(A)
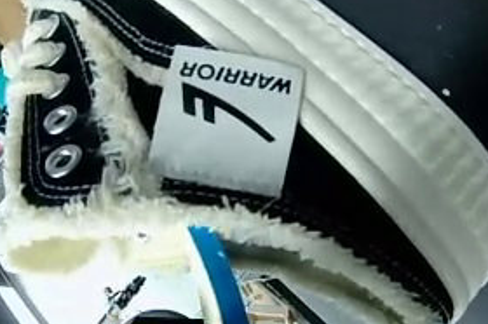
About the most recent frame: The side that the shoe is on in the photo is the right.
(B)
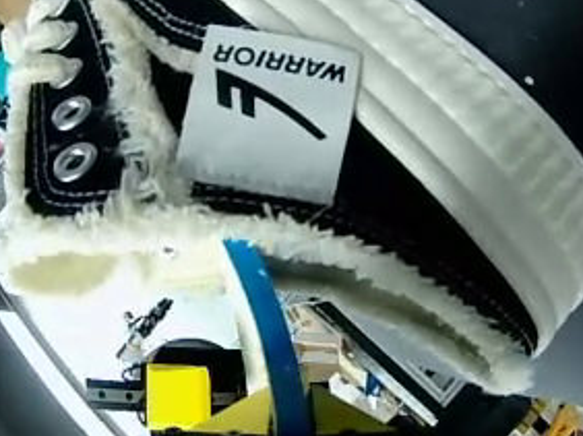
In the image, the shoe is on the right.
